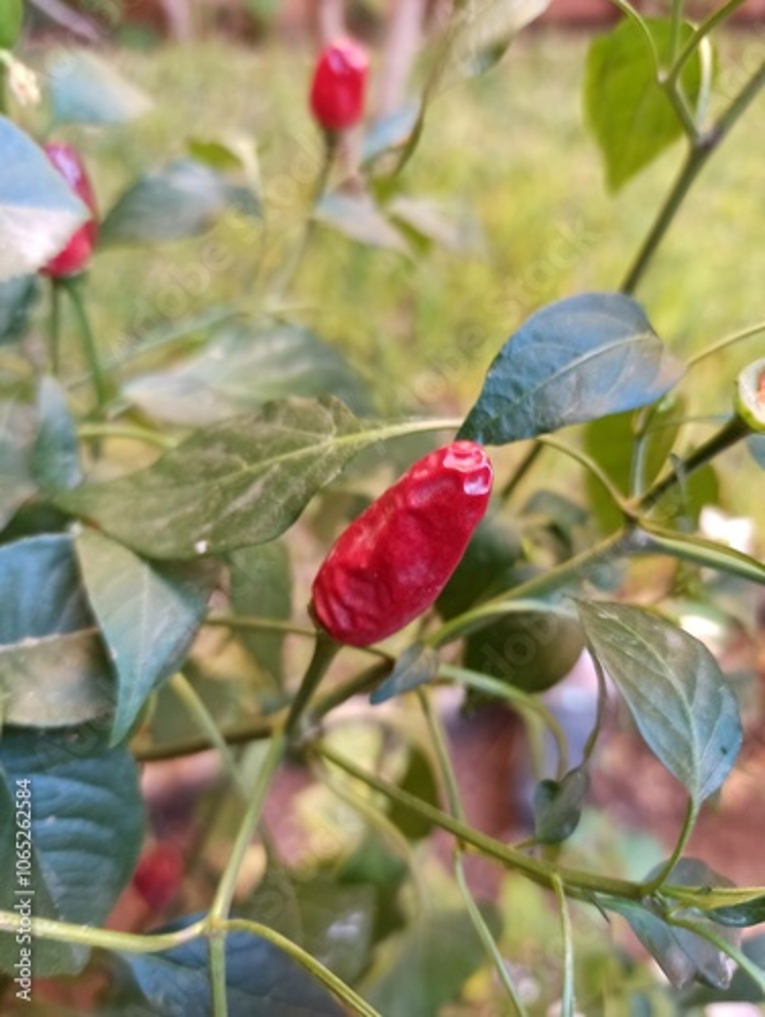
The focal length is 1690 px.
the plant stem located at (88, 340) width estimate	2 mm
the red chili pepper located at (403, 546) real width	12 mm
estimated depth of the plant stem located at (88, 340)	232 mm
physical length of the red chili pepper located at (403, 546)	25 mm
